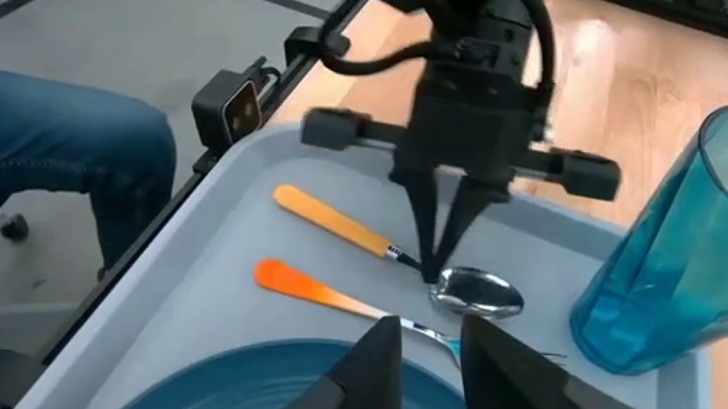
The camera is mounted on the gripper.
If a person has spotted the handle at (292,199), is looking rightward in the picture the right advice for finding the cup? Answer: Yes
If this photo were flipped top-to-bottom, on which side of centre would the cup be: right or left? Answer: Right
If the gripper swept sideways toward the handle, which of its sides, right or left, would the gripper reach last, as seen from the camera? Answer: Left
